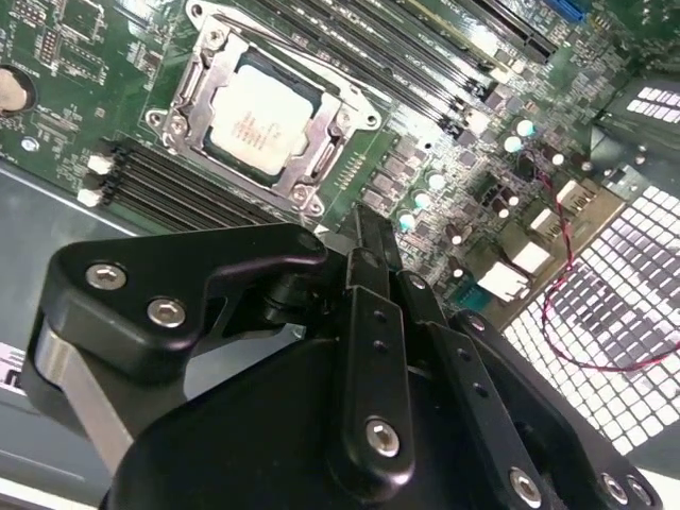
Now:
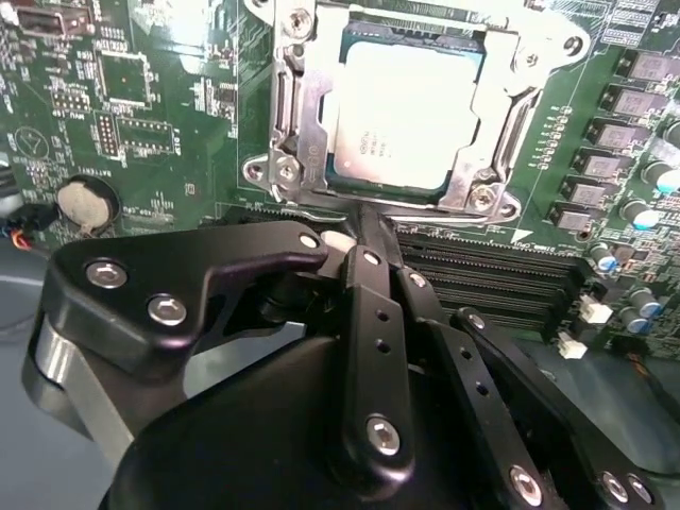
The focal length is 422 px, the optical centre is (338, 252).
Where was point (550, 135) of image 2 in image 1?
[350, 169]
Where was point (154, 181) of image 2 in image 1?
[73, 95]
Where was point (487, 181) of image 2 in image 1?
[306, 183]
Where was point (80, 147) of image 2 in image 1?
[21, 46]
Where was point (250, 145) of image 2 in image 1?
[157, 99]
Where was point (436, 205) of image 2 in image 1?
[270, 188]
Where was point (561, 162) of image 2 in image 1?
[354, 188]
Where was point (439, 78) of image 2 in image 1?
[291, 106]
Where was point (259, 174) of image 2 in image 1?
[157, 122]
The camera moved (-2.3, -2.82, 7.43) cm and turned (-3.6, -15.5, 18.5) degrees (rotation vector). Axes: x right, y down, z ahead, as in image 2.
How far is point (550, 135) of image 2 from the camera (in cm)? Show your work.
In image 1: (350, 169)
Lens distortion: small
Corrected for the turn = (350, 169) rotated by (3.6, 15.5, -18.5) degrees = (433, 119)
Disparity in x = 433 - 550 = -117 px
Pixels from centre = 433 - 338 = 95 px
Depth = (focal length * move right - pixels from centre * move ahead) / disparity = (422 * (-2.3) - 95 * 7.43) / (-117) = (-970.6 - 705.85) / (-117) = -1676.45 / (-117) = 14.3 cm
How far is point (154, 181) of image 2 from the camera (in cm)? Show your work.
In image 1: (73, 95)
Lens distortion: small
Corrected for the turn = (73, 95) rotated by (3.6, 15.5, -18.5) degrees = (173, 153)
Disparity in y = 153 - 181 = -28 px
Pixels from centre = 153 - 252 = -99 px
Depth = (focal length * move down - pixels from centre * move ahead) / disparity = (422 * (-2.82) - (-99) * 7.43) / (-28) = (-1190.04 - (-735.57)) / (-28) = -454.47 / (-28) = 16.2 cm
